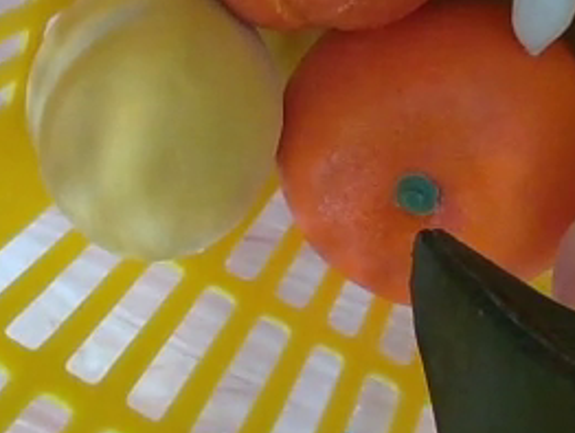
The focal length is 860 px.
[request] Looking from the camera, where would a wedge on the pale yellow fruit at pixel (154, 113) stop it from drifting sideways into the orange at pixel (440, 146), left or right?
[reply] right
[request] A point further along the ray from the orange at pixel (440, 146) past the pale yellow fruit at pixel (154, 113) lies on which side of the pale yellow fruit at pixel (154, 113), left or right?
[reply] left
